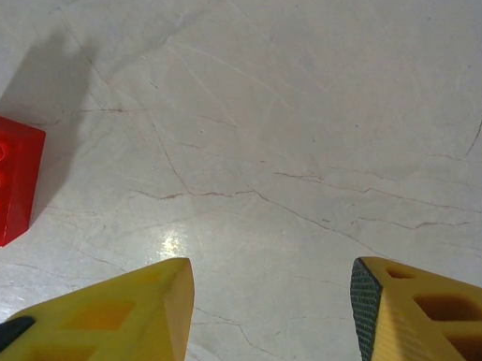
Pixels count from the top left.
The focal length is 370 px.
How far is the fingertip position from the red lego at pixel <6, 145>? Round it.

Approximately 16cm.

